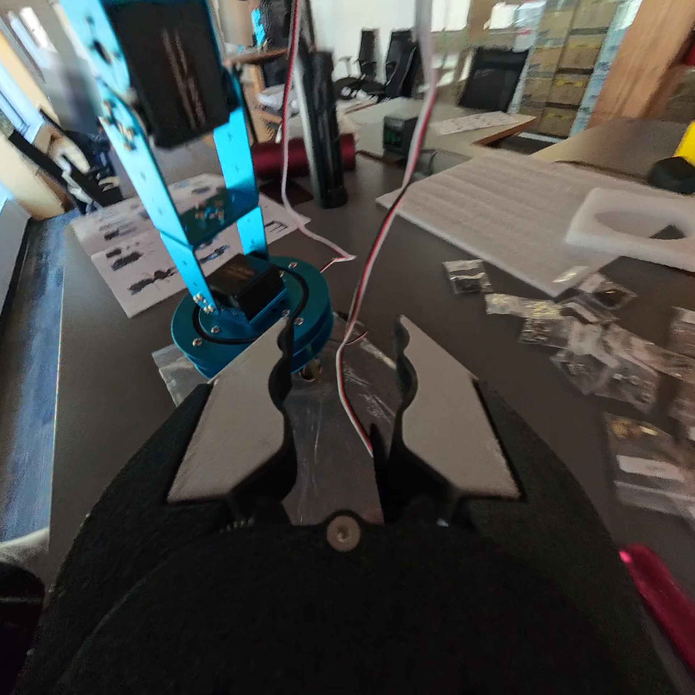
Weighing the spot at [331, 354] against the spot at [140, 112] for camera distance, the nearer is the spot at [140, 112].
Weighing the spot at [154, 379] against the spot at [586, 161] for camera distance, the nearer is the spot at [154, 379].
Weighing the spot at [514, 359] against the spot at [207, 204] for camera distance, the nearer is the spot at [207, 204].
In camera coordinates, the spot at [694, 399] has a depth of 20.8 cm.
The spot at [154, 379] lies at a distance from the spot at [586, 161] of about 152.7 cm.
